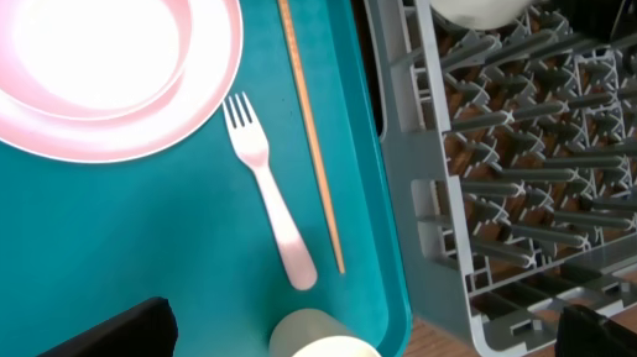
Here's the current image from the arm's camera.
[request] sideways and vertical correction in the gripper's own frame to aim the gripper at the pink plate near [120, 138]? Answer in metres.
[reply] left by 0.167 metres, down by 0.024 metres
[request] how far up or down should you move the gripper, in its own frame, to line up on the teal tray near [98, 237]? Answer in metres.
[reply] down by 0.086 metres
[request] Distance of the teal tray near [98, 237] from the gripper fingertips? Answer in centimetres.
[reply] approx. 25.6 centimetres
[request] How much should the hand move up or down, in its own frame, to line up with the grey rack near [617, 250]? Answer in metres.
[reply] down by 0.164 metres
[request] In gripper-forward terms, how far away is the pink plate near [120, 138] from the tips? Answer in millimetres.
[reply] approx. 183 millimetres
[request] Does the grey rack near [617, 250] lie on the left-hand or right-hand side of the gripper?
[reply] right
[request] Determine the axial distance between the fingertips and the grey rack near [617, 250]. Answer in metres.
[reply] approx. 0.249 metres
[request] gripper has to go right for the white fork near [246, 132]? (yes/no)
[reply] no
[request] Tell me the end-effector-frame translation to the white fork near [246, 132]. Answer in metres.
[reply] left by 0.090 metres, down by 0.030 metres, forward by 0.213 metres
